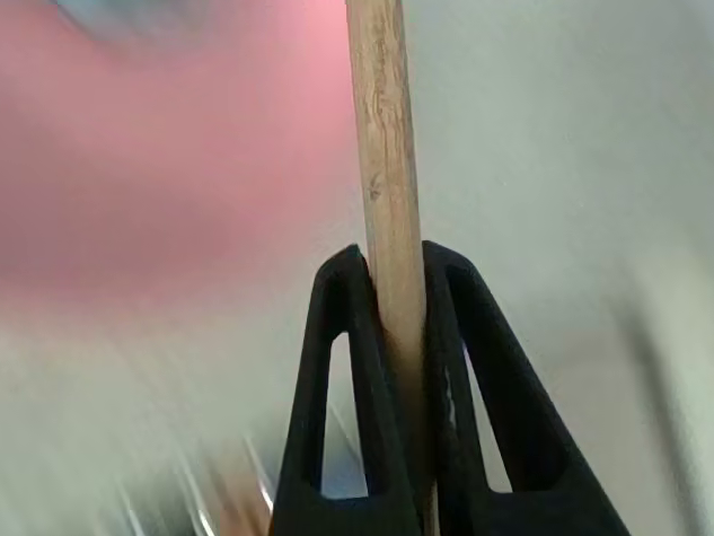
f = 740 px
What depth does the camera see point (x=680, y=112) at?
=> Around 447 mm
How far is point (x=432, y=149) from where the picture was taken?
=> Around 317 mm
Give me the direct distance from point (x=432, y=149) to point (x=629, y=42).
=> Around 180 mm
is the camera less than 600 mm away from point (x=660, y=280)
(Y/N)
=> Y
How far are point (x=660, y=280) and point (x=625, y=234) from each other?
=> Around 38 mm
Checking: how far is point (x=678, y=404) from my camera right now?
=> Around 438 mm
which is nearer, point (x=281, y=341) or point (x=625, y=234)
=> Point (x=281, y=341)
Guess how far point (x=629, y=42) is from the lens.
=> Around 424 mm
